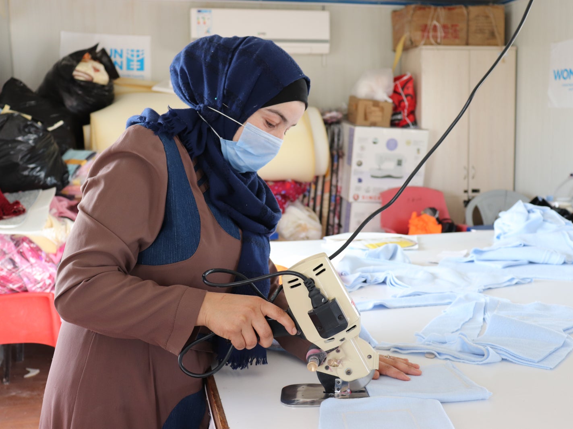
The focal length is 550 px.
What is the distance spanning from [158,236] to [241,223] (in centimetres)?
20

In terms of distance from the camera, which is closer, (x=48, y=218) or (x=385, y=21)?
(x=48, y=218)

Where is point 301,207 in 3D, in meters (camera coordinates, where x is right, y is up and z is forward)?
(0.12, 0.06, 4.60)

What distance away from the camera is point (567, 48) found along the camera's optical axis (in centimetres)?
414

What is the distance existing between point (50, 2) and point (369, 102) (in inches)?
107

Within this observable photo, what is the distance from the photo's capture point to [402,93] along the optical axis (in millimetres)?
4662

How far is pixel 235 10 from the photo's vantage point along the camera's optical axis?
14.9ft

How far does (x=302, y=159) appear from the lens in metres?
4.35

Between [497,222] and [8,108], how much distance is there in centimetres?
272

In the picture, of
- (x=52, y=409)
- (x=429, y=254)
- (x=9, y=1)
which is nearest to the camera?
(x=52, y=409)

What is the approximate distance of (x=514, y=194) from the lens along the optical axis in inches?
179

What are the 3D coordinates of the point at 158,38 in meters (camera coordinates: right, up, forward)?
(-1.08, 1.50, 4.71)

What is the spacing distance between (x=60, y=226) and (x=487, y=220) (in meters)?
3.32

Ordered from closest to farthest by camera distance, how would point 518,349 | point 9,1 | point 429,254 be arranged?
point 518,349 → point 429,254 → point 9,1

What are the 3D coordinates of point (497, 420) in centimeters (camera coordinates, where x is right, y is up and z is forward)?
(39, -38, 101)

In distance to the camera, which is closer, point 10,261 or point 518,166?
point 10,261

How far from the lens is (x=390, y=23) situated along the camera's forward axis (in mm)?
5025

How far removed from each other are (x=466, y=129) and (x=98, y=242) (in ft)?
14.1

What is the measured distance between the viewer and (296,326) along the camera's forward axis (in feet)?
3.23

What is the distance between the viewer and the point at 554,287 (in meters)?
1.89

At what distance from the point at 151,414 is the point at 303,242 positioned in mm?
1525

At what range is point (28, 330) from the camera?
9.23 ft

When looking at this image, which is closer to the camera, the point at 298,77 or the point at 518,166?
the point at 298,77
